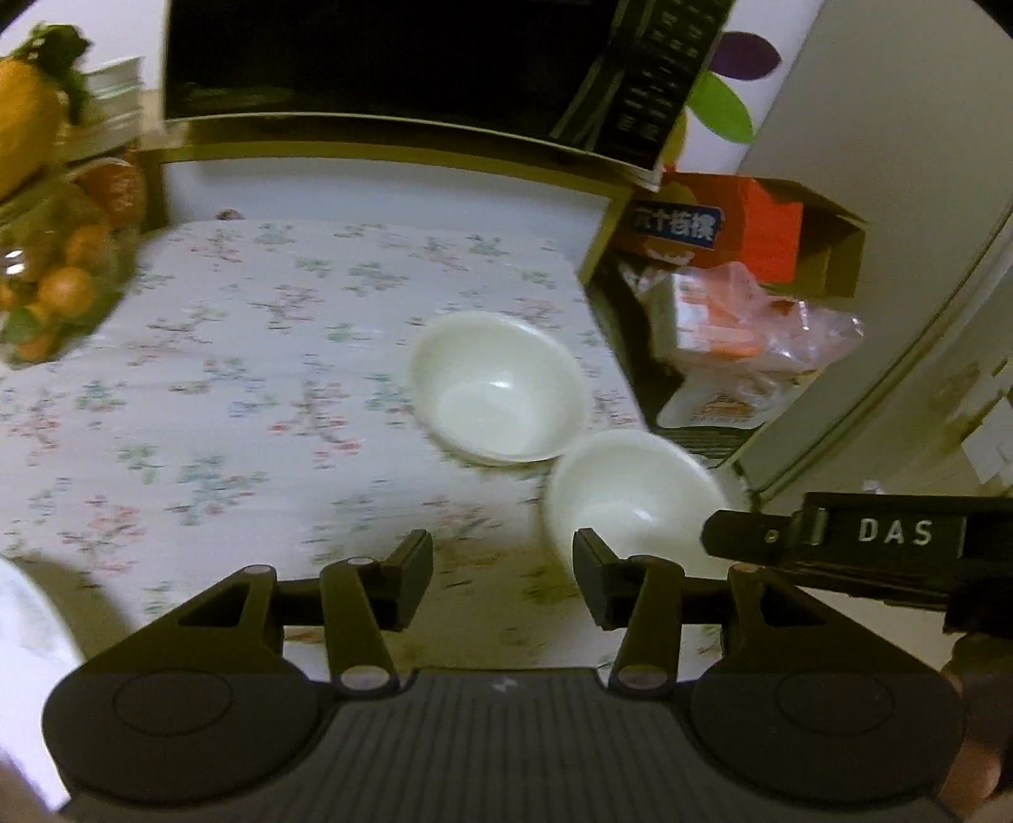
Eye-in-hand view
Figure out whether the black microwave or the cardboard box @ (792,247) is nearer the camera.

The black microwave.

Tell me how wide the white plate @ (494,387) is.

0.113 metres.

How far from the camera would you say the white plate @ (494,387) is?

0.328 metres.

